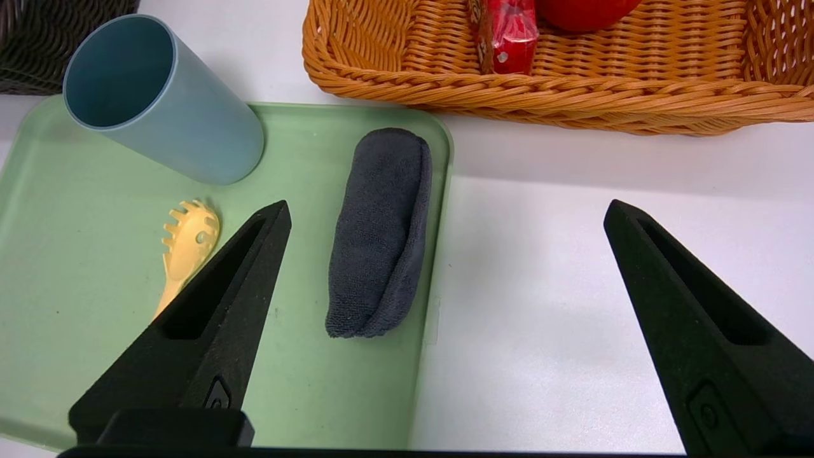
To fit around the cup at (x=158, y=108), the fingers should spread 7 centimetres.
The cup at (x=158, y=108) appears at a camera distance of 21 centimetres.
